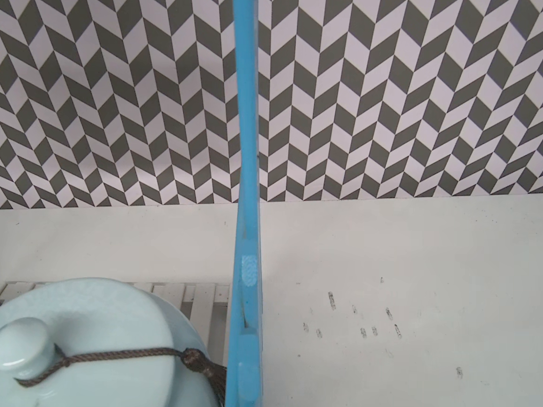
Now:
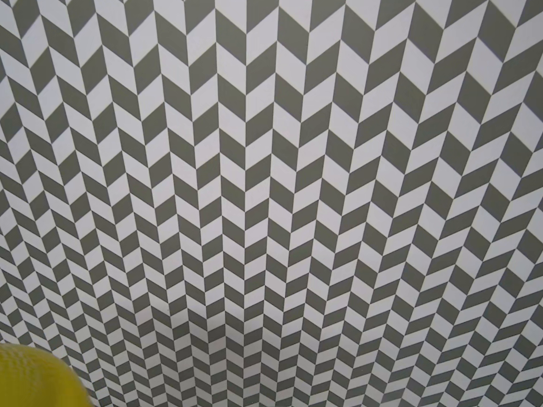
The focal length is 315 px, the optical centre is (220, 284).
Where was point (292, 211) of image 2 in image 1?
out of view
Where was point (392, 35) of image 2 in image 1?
out of view
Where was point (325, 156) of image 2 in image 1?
out of view
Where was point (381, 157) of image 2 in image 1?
out of view
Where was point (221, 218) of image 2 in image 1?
out of view
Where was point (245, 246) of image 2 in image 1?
out of view
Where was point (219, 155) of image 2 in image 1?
out of view
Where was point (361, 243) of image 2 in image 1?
out of view
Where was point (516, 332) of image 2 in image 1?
out of view
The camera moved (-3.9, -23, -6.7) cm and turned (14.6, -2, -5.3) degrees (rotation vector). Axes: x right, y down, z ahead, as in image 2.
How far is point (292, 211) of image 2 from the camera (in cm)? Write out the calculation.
Match in image 1: out of view, so can't triangulate
Depth by eye ≈ 33.0 cm
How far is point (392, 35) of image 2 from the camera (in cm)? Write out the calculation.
Match in image 1: out of view, so can't triangulate
Depth by eye ≈ 24.6 cm
